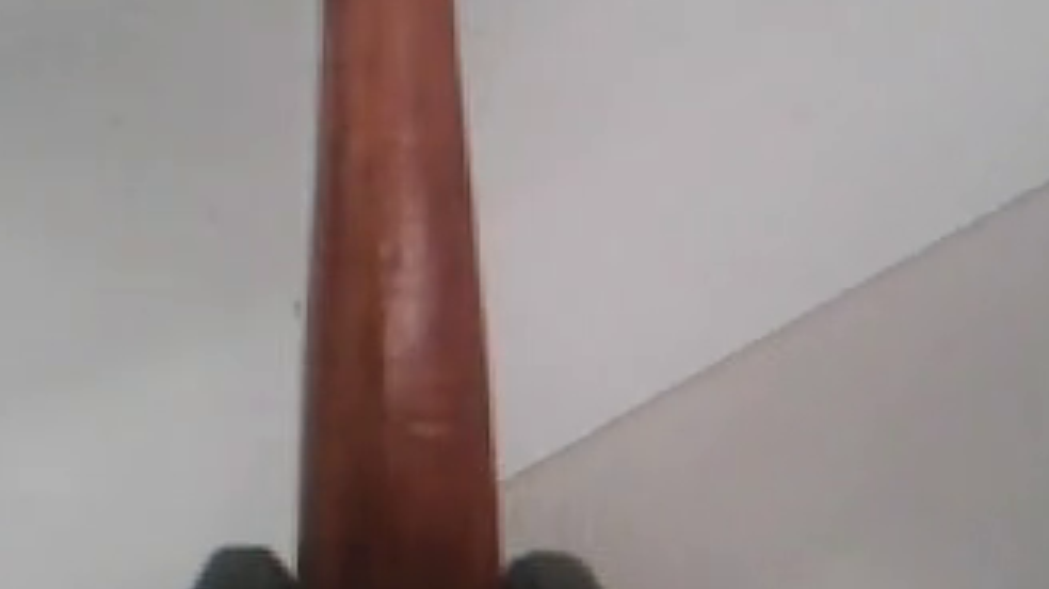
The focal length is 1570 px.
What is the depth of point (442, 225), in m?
0.11
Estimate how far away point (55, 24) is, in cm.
25.4
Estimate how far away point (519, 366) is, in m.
0.40
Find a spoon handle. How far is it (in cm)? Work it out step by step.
Location: (398, 264)
Edge pixels: (308, 304), (481, 304)
Size in the image = 481 − 308 = 173 px
True size ≈ 1.3 cm
Depth = focal length × true size / size in the image = 1570 × 1.3 / 173 = 11.8 cm
